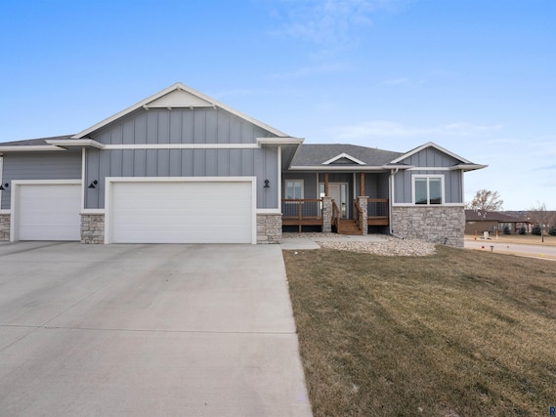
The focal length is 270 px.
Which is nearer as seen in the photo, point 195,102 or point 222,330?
point 222,330

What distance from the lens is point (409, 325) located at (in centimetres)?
357

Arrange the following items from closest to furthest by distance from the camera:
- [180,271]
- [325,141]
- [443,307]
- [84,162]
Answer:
[443,307] < [180,271] < [84,162] < [325,141]

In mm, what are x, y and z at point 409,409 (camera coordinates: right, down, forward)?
(1011, 1548, 2110)

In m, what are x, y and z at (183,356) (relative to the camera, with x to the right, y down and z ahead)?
(-1.02, 1.59, 2.83)

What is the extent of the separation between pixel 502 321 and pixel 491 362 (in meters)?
1.46

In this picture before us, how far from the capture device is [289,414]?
6.88 feet

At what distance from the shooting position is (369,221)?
13567 millimetres

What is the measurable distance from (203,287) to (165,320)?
1261 millimetres

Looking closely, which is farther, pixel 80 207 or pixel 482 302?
pixel 80 207

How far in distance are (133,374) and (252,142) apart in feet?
25.1

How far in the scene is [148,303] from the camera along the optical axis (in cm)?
416

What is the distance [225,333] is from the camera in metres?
3.33

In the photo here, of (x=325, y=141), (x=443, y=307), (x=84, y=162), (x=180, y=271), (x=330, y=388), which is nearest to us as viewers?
(x=330, y=388)

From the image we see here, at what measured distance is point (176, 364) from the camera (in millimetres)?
2680

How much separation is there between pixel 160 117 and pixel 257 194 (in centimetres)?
432

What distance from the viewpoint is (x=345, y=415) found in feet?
6.72

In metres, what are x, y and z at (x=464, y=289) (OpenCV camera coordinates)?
(3.60, 1.57, 5.35)

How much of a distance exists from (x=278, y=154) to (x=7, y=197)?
1046 cm

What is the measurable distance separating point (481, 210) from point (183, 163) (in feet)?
195

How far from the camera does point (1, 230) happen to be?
9.57 meters

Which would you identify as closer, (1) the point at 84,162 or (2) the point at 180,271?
(2) the point at 180,271

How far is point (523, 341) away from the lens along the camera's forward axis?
131 inches
